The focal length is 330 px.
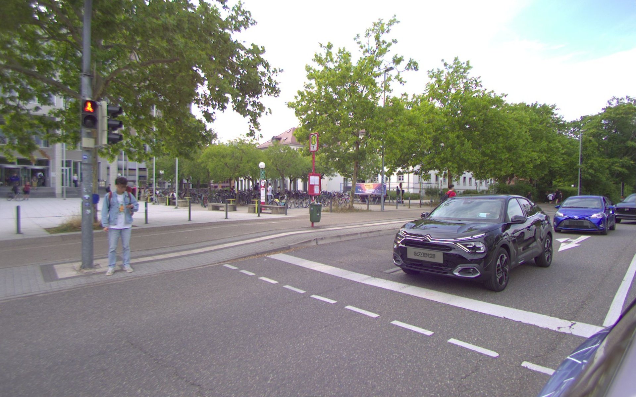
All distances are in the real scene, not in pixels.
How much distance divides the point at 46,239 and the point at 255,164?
19618mm

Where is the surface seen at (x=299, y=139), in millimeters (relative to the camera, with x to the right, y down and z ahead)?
(-765, -2971, 18196)

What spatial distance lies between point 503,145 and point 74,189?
154 feet

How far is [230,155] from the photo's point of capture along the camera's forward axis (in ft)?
95.4

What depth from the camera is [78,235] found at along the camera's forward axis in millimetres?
9556

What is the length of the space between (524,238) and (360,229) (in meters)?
5.86

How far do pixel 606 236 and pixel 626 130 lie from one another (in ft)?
188

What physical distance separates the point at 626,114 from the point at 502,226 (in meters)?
59.4

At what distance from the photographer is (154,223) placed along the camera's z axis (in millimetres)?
12862

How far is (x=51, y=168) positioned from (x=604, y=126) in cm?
8097

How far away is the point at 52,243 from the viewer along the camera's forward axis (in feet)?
28.0

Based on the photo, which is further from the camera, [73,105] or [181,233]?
[73,105]

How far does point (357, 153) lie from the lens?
1980 centimetres

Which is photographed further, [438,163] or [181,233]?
[438,163]

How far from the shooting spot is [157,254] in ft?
25.6

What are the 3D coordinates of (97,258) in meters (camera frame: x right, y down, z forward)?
(-4.81, 1.37, 7.32)

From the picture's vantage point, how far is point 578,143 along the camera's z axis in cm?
4385

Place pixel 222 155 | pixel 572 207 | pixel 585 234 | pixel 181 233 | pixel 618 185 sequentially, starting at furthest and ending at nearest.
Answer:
pixel 618 185 > pixel 222 155 > pixel 572 207 > pixel 585 234 > pixel 181 233

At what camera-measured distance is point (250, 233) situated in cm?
1010

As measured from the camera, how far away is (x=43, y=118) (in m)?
11.7

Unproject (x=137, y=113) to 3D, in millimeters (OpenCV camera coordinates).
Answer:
(-7228, -3218, 13508)

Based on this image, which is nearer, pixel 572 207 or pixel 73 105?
pixel 73 105

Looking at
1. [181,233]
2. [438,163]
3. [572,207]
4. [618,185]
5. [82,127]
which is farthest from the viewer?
[618,185]
